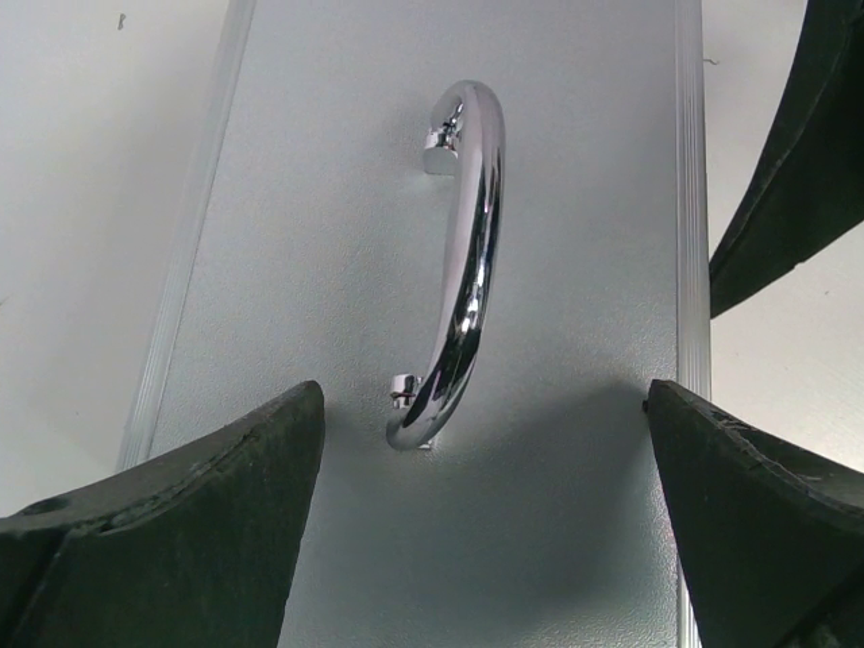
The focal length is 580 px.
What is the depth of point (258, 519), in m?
0.106
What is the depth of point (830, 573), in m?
0.070
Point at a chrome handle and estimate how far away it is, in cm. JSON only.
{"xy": [463, 149], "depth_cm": 12.9}
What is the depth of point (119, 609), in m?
0.068
